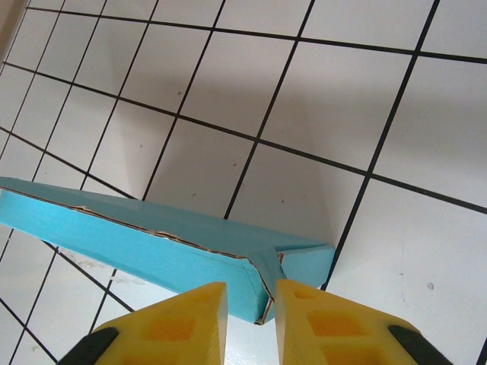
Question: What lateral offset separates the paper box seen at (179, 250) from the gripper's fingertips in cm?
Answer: For the fingers to line up with the paper box seen at (179, 250), the hand should shift 2.5 cm left.

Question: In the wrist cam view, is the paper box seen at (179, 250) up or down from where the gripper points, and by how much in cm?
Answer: In the end effector frame, the vertical misalignment between the approach axis and the paper box seen at (179, 250) is 0.2 cm up.

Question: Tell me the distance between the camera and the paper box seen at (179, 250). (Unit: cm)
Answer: The camera is separated from the paper box seen at (179, 250) by 11.0 cm.

